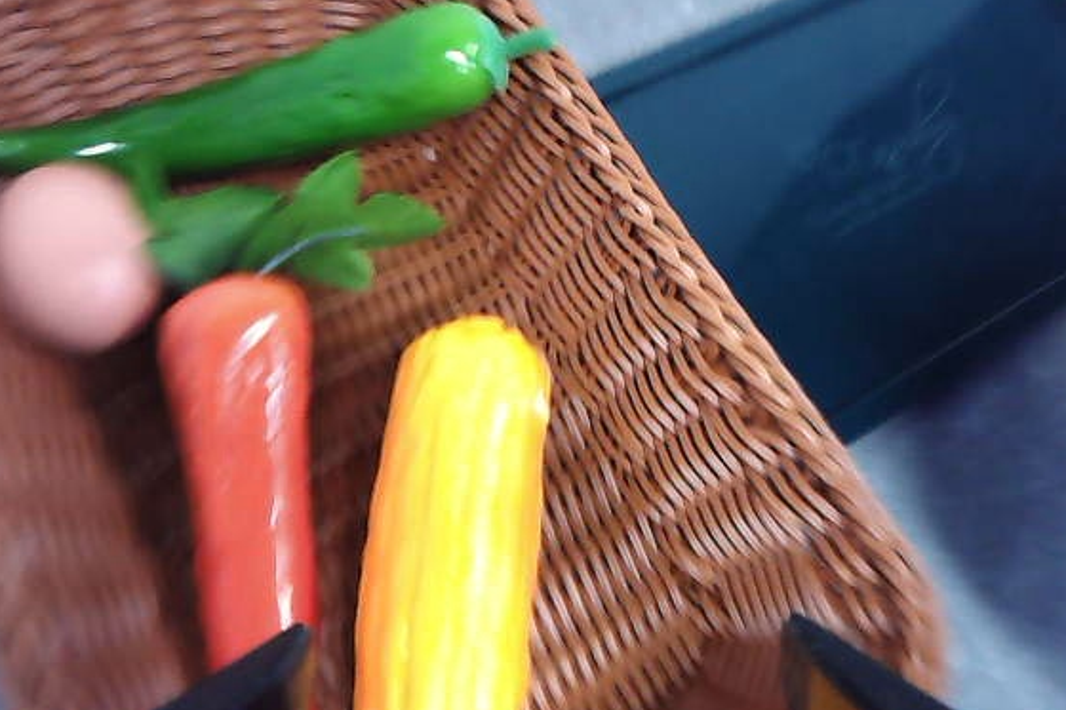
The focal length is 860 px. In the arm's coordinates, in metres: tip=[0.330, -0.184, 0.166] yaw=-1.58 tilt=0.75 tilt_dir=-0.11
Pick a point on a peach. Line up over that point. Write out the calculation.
Peach: pixel (67, 254)
Spot straight below the gripper: (519, 703)
Gap right in the picture ≈ -0.122 m
Gap up in the picture ≈ 0.114 m
Picture right, in the arm's axes = (cos(yaw), sin(yaw)) = (cos(-1.58), sin(-1.58)) = (-0.009, -1.000)
Picture up, in the arm's axes = (-sin(yaw), cos(yaw)) = (1.000, -0.009)
Move = gap right * picture right + gap up * picture up = -0.122 * (-0.009, -1.000) + 0.114 * (1.000, -0.009) = (0.115, 0.121) m
Goal = tip + move = (0.330, -0.184) + (0.115, 0.121) = (0.445, -0.063) m
Distance to move = sqrt(0.115^2 + 0.121^2) = 0.167 m
Already lined up (within 0.02 m)? 0.167 >= 0.02, so no
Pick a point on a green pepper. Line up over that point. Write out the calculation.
Green pepper: pixel (273, 101)
Spot straight below the gripper: (519, 703)
Gap right in the picture ≈ -0.075 m
Gap up in the picture ≈ 0.169 m
Picture right, in the arm's axes = (cos(yaw), sin(yaw)) = (cos(-1.58), sin(-1.58)) = (-0.009, -1.000)
Picture up, in the arm's axes = (-sin(yaw), cos(yaw)) = (1.000, -0.009)
Move = gap right * picture right + gap up * picture up = -0.075 * (-0.009, -1.000) + 0.169 * (1.000, -0.009) = (0.170, 0.073) m
Goal = tip + move = (0.330, -0.184) + (0.170, 0.073) = (0.500, -0.111) m
Distance to move = sqrt(0.170^2 + 0.073^2) = 0.185 m
Already lined up (within 0.02 m)? 0.185 >= 0.02, so no
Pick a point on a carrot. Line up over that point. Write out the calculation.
Carrot: pixel (242, 463)
Spot straight below the gripper: (519, 703)
Gap right in the picture ≈ -0.073 m
Gap up in the picture ≈ 0.058 m
Picture right, in the arm's axes = (cos(yaw), sin(yaw)) = (cos(-1.58), sin(-1.58)) = (-0.009, -1.000)
Picture up, in the arm's axes = (-sin(yaw), cos(yaw)) = (1.000, -0.009)
Move = gap right * picture right + gap up * picture up = -0.073 * (-0.009, -1.000) + 0.058 * (1.000, -0.009) = (0.059, 0.072) m
Goal = tip + move = (0.330, -0.184) + (0.059, 0.072) = (0.389, -0.112) m
Distance to move = sqrt(0.059^2 + 0.072^2) = 0.093 m
Already lined up (within 0.02 m)? 0.093 >= 0.02, so no
